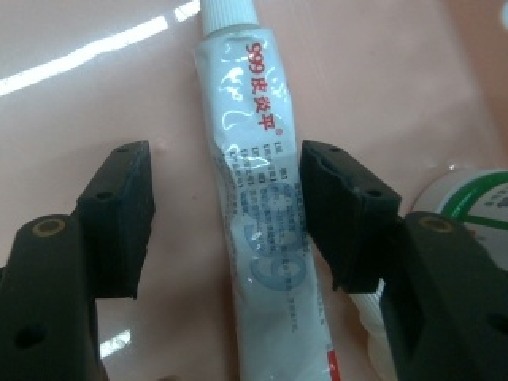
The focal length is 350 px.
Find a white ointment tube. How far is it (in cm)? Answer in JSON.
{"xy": [264, 197], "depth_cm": 9.2}
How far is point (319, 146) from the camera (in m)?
0.088
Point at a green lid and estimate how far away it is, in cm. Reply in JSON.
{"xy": [497, 210], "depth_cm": 8.4}
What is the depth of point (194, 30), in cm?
10.3
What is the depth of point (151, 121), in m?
0.105
